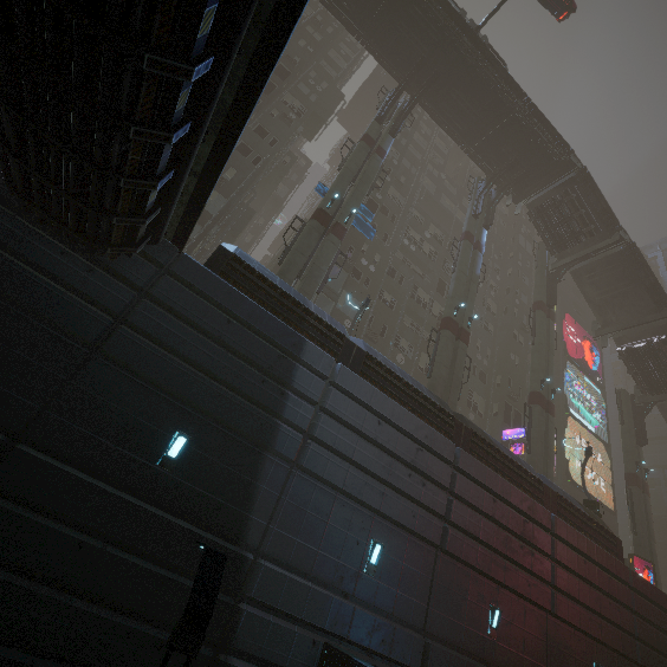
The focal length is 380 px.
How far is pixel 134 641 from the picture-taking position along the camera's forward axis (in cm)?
780

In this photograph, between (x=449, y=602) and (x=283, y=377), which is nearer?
(x=283, y=377)

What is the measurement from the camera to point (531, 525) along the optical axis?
15.6 m

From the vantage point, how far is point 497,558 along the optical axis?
45.8 ft

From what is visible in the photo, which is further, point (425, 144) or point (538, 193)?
point (425, 144)

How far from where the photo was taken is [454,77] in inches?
1080

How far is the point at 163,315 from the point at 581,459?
4260cm

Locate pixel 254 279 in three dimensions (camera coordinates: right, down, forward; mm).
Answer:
(-2651, -1828, 12639)

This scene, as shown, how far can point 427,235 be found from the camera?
125ft

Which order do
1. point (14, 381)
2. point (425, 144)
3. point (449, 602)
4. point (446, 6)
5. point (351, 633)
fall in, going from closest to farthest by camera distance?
point (14, 381)
point (351, 633)
point (449, 602)
point (446, 6)
point (425, 144)

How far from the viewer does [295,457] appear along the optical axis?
35.8 ft

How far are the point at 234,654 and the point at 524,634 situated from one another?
10742 mm

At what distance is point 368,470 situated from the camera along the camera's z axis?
12139 millimetres

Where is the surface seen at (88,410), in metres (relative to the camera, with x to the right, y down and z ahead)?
(-5.61, 1.75, 8.67)

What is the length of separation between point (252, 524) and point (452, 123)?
31903 millimetres

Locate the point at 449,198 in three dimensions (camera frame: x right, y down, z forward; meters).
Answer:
(13.47, -15.73, 43.28)

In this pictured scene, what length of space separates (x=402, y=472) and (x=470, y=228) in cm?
2266

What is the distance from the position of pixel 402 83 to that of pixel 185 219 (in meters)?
25.8

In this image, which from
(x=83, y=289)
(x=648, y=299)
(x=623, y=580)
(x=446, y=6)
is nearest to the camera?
(x=83, y=289)

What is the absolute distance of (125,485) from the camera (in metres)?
8.67

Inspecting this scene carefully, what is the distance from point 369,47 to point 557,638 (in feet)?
120

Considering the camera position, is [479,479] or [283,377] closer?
[283,377]

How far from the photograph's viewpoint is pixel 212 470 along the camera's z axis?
385 inches
